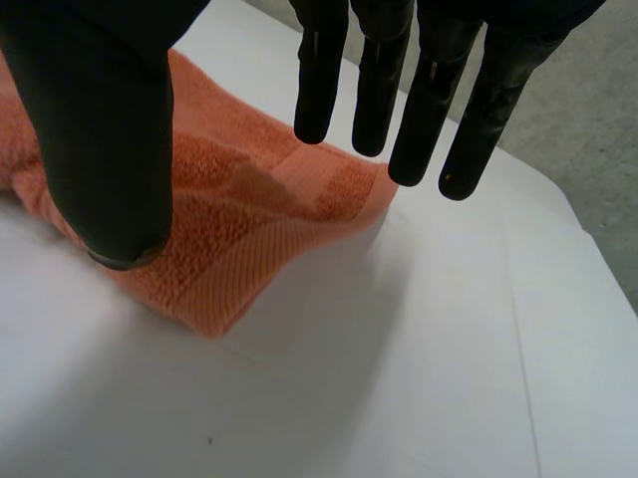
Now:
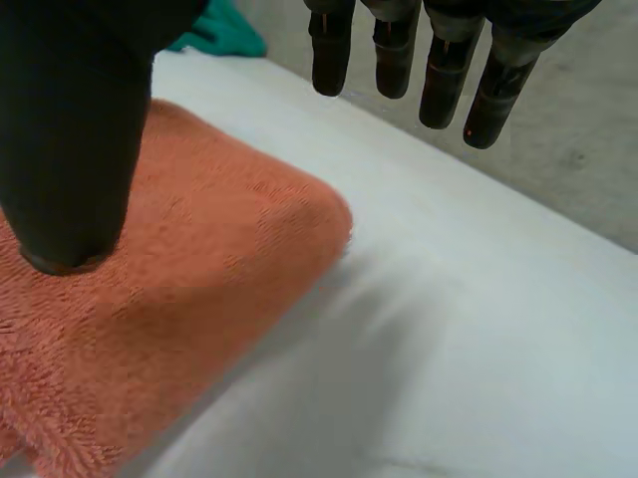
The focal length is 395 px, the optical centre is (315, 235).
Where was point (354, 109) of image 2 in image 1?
out of view
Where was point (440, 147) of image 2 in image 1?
out of view
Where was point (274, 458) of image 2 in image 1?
out of view
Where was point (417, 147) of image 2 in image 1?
out of view
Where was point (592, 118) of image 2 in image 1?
out of view
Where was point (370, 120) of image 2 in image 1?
out of view
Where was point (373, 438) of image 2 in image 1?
out of view
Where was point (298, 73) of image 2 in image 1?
out of view
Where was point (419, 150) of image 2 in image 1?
out of view
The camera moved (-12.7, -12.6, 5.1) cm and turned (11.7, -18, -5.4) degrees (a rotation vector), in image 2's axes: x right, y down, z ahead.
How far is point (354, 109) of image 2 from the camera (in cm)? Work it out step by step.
In image 1: out of view, so can't triangulate
Estimated depth ≈ 67.9 cm
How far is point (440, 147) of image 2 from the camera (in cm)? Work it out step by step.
In image 1: out of view, so can't triangulate
Estimated depth ≈ 63.2 cm
